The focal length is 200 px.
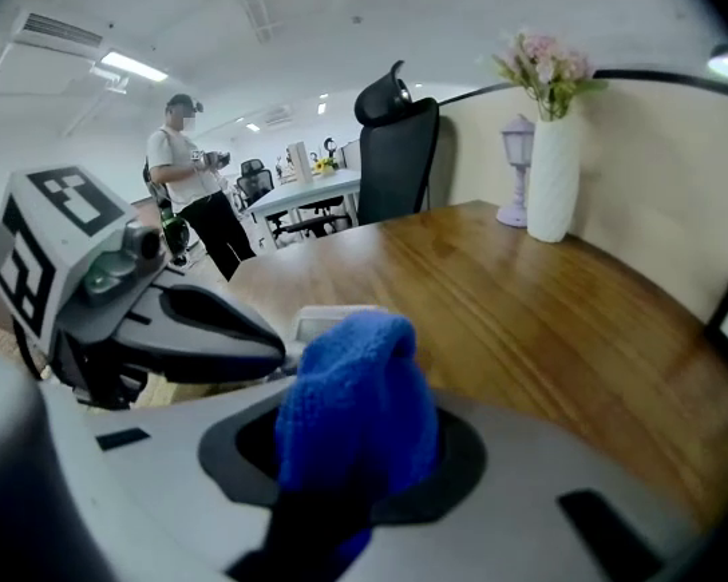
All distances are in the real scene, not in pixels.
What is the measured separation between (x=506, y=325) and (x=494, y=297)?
40mm

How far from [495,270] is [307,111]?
175.84 inches

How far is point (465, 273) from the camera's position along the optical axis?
237 millimetres

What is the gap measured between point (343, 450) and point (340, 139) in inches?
183.37

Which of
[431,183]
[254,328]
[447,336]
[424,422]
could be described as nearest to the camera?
[424,422]

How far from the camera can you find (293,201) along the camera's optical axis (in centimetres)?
103.1

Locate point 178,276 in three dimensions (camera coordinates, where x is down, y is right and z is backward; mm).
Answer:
(-9, -138, -116)

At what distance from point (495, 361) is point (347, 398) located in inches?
5.39

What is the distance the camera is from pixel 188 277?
123 millimetres

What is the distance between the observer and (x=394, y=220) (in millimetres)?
425

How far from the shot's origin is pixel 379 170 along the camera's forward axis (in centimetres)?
70.1

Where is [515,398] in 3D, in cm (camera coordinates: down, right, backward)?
(7.6, 10.7, -11.7)

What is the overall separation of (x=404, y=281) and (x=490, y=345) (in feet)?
0.396

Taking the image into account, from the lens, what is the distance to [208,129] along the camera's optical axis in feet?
7.718

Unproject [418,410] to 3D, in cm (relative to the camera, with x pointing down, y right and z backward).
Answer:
(4.6, 2.1, -7.1)

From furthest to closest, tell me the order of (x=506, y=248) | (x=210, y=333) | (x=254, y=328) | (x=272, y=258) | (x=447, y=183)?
(x=447, y=183) > (x=272, y=258) > (x=506, y=248) > (x=254, y=328) > (x=210, y=333)

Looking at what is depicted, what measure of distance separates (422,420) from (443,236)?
12.43 inches

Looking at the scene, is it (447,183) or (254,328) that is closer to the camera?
(254,328)

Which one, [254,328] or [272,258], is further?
[272,258]

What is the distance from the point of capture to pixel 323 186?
1.042 metres

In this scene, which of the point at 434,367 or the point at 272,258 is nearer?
the point at 434,367

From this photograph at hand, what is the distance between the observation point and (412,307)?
0.687 ft

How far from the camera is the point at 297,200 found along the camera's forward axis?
1.032 m
